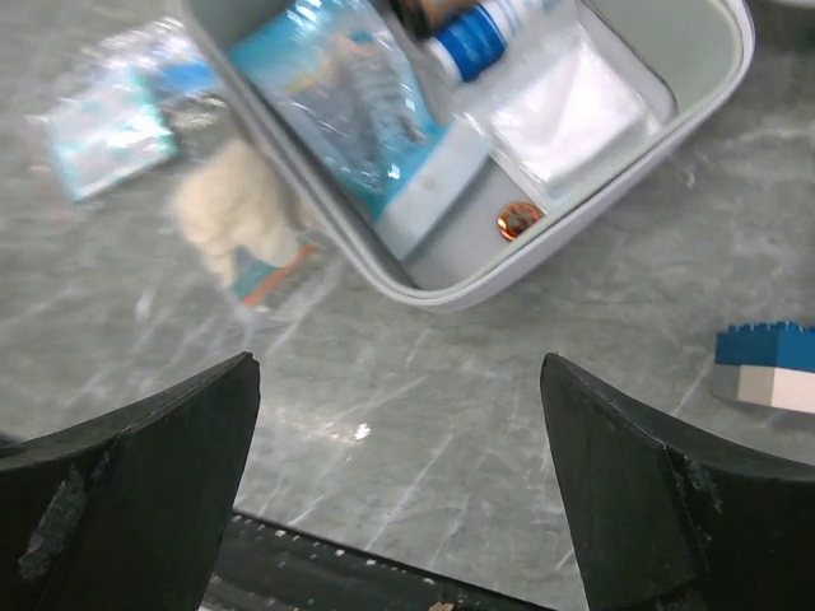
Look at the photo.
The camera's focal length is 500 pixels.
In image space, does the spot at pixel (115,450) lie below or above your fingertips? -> below
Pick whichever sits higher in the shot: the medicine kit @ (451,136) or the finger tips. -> the medicine kit @ (451,136)
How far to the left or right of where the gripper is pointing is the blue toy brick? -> 183 millimetres right
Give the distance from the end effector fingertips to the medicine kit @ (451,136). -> approximately 191 millimetres
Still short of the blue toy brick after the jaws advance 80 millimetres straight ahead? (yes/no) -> no
